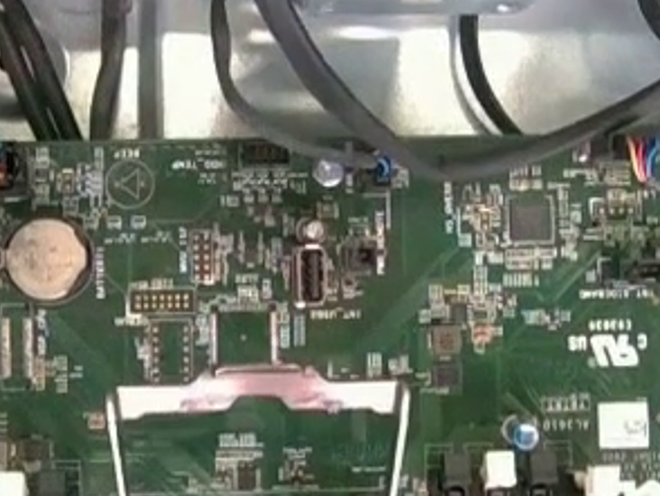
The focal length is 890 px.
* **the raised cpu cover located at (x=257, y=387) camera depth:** 8.7 in
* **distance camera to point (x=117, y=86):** 9.4 in
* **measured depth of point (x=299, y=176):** 9.0 in
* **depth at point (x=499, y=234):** 9.2 in
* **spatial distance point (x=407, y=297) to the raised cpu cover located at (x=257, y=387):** 1.7 in
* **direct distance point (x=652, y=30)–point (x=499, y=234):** 2.5 in
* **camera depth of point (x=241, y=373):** 8.7 in
